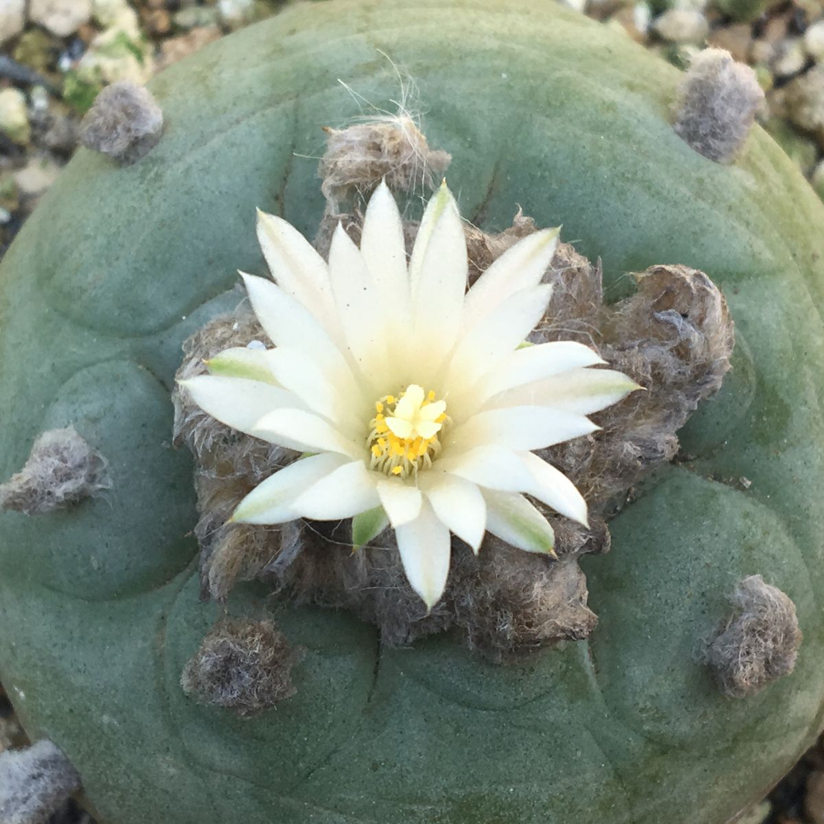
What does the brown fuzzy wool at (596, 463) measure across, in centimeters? 3.5 cm
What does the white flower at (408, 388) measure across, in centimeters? 2.3 cm
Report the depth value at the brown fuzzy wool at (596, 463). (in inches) 3.7 in
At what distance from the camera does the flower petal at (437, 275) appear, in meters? 0.085 m
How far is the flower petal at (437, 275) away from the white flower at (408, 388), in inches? 0.3 in
